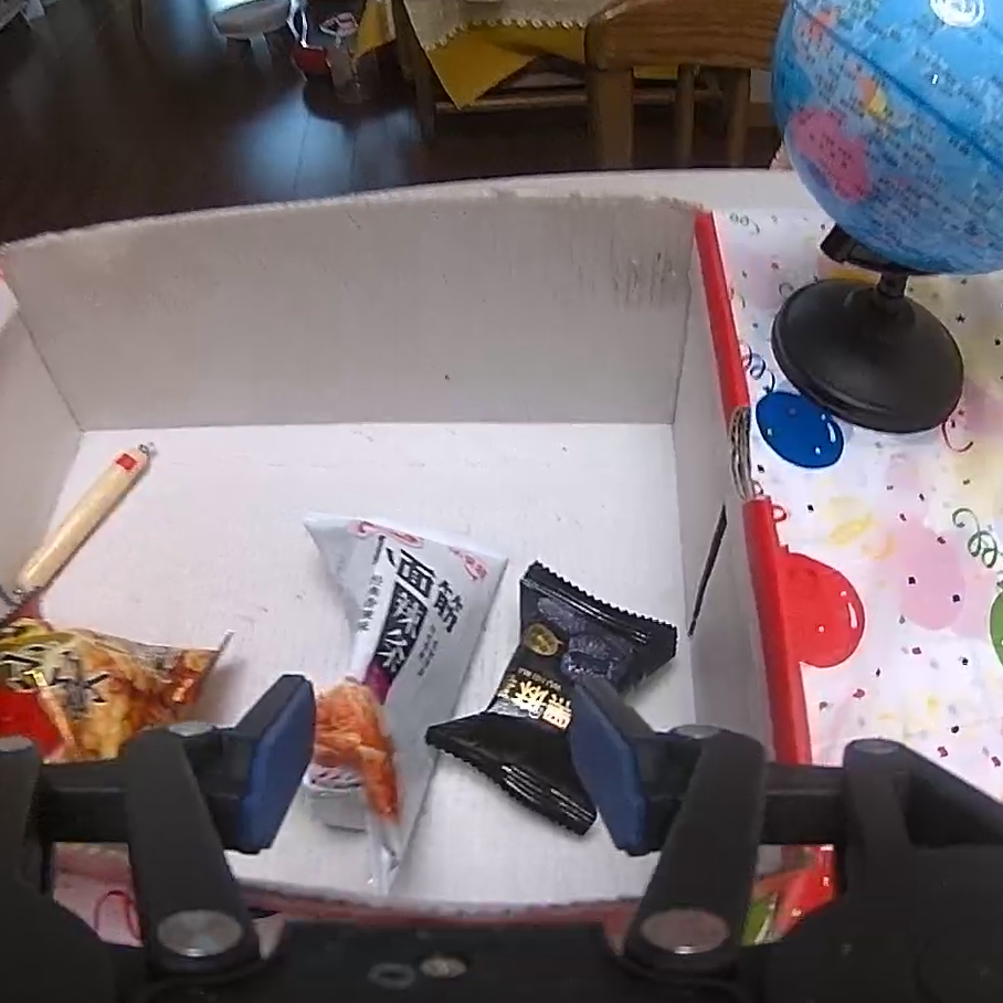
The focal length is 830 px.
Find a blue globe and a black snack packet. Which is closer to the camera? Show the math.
Blue globe: at (938, 83), depth ≈ 20.0 cm
Black snack packet: at (570, 636), depth ≈ 25.3 cm
Comparison: 20.0 < 25.3
Closer: blue globe
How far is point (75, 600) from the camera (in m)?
0.316
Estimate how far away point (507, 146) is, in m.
1.910
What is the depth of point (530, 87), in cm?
183.4
